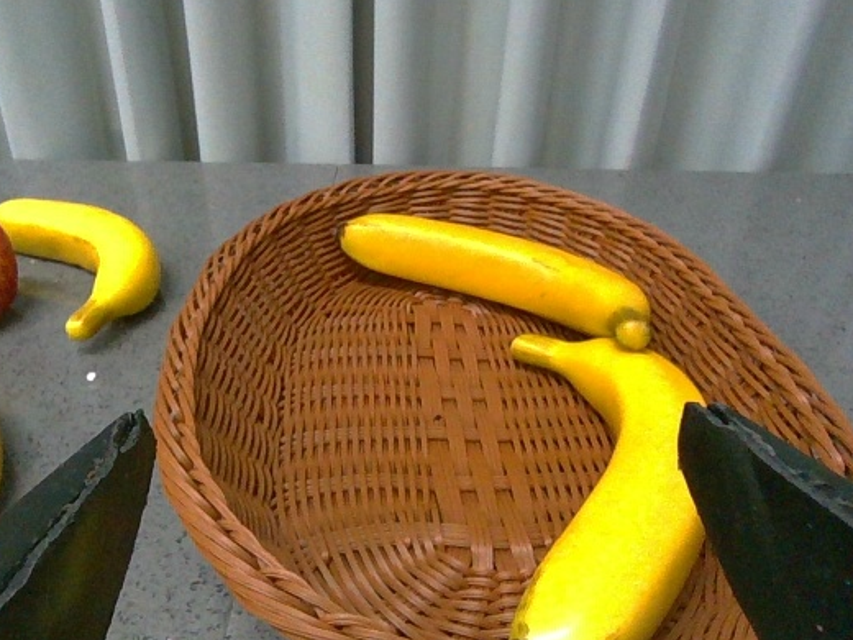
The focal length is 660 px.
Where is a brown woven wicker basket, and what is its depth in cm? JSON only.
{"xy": [373, 475], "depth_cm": 28.5}
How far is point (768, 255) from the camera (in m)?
0.481
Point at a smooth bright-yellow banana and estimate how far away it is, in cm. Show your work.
Position in the image: (530, 276)
Edges: (348, 223), (648, 315)
Apparent span = √((648 − 348)² + (315 − 223)²) = 314 px
Physical span ≈ 17.9 cm
Depth = focal length × physical span / apparent span = 660 × 17.9 / 314 = 37.6 cm
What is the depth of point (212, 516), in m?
0.198
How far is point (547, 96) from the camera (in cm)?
62.8
